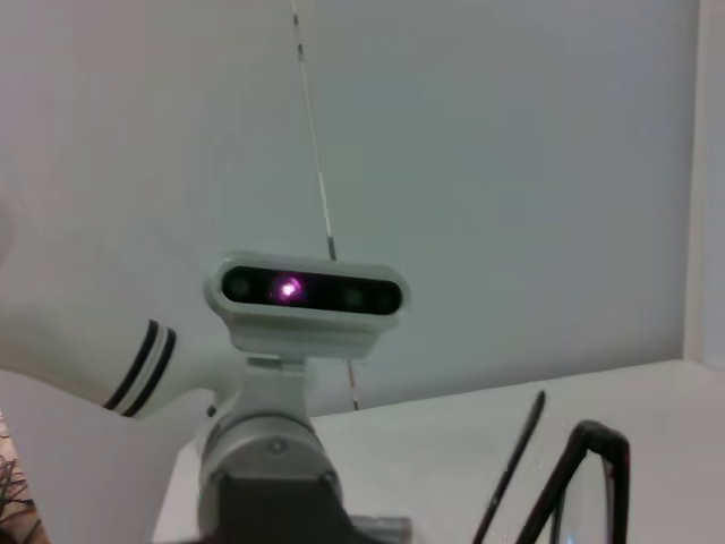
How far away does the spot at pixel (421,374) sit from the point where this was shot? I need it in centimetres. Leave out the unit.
87.8
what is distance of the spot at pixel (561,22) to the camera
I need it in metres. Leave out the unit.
0.684
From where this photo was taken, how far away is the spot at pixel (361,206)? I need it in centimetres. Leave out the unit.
75.9
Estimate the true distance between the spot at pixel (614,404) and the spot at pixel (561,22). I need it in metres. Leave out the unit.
0.442
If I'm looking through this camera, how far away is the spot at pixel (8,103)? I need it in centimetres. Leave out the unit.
65.5
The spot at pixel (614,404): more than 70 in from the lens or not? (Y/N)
N
